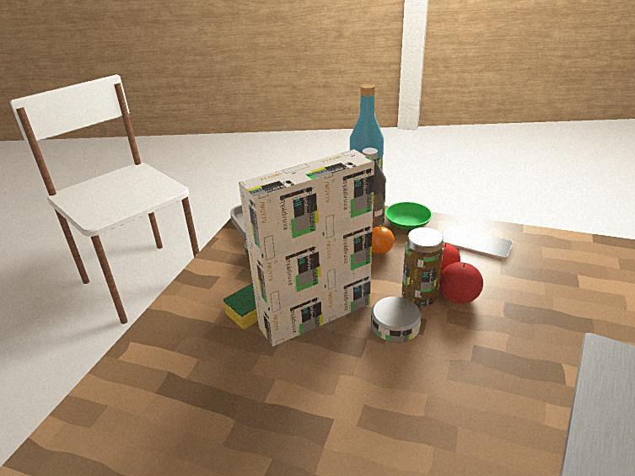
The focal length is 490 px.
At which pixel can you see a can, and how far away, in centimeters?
[395,319], 82.5 centimeters

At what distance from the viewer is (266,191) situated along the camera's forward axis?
26.87 inches

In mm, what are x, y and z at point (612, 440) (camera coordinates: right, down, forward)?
(389, 267, 655)

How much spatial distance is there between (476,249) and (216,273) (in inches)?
21.20

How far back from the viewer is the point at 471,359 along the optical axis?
0.79m

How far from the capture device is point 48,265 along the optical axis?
237.1 cm

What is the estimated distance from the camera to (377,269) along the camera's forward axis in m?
1.00

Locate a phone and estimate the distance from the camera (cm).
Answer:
[477, 243], 104.8 cm

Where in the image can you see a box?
[309, 242]

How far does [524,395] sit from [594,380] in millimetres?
107

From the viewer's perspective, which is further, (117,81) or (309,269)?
(117,81)

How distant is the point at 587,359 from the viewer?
2.527 ft

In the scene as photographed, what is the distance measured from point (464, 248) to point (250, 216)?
1.714ft

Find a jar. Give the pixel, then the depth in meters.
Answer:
(422, 266), 0.845 meters

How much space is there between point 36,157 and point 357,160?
162.6cm

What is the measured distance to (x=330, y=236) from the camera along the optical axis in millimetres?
779

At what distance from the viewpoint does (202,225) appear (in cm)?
262.7

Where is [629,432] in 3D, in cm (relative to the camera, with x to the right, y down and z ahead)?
(41.7, 26.0, 66.3)

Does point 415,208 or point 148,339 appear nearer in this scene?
point 148,339

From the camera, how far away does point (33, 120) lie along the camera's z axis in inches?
72.59
